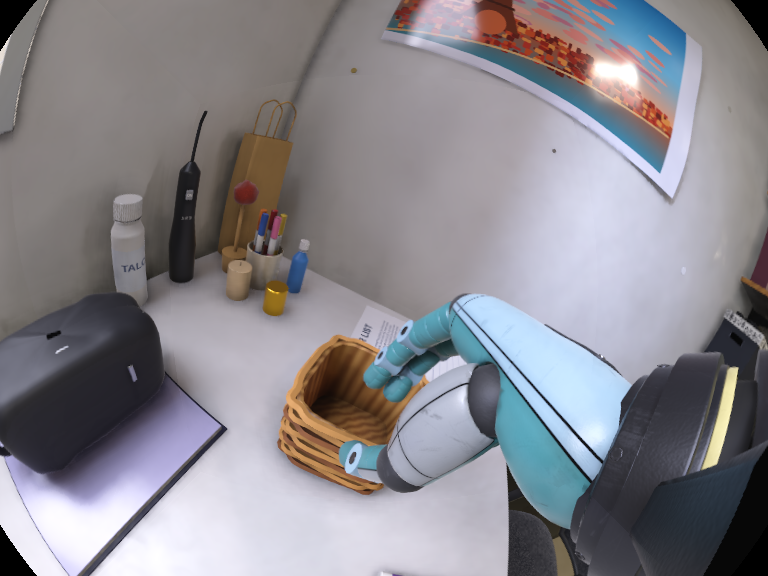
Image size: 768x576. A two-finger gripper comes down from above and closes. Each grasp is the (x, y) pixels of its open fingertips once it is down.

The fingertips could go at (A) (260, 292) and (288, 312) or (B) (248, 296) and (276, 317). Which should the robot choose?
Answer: A

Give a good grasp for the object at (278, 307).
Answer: [[257, 298], [290, 305]]

